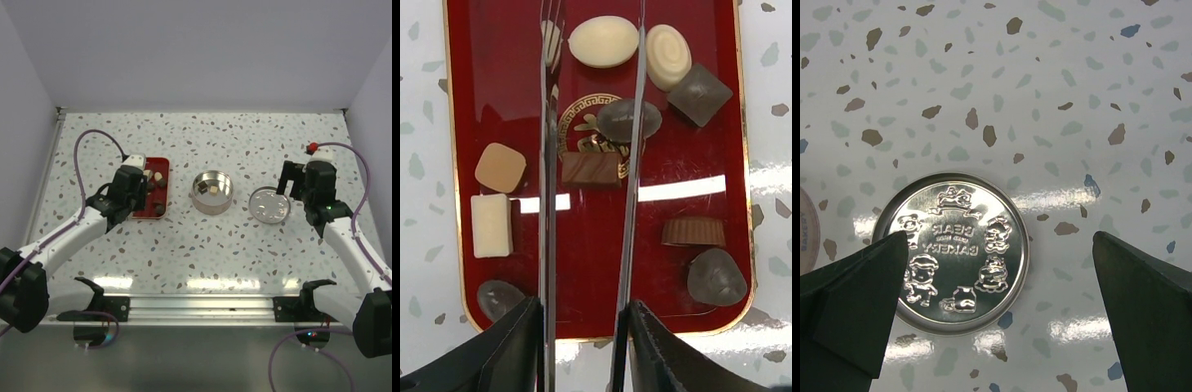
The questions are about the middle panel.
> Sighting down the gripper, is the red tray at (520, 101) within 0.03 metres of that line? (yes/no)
No.
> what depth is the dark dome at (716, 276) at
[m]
0.214
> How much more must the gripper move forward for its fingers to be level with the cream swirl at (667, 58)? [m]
0.144
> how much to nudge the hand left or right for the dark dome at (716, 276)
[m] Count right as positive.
0.070
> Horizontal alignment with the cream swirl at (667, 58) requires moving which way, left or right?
right
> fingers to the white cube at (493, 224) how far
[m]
0.101
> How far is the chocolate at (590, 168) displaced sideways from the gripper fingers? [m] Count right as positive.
0.001
